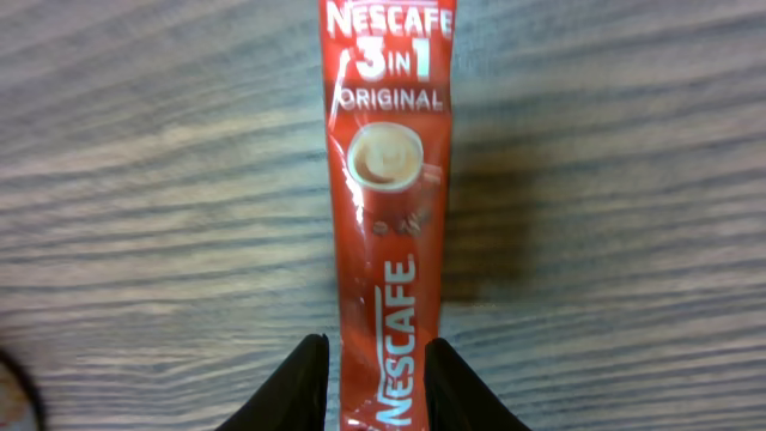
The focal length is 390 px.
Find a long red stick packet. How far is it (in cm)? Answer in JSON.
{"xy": [387, 36], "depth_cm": 8.3}
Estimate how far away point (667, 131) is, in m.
0.096
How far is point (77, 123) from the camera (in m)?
0.114
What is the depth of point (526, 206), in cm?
10.4
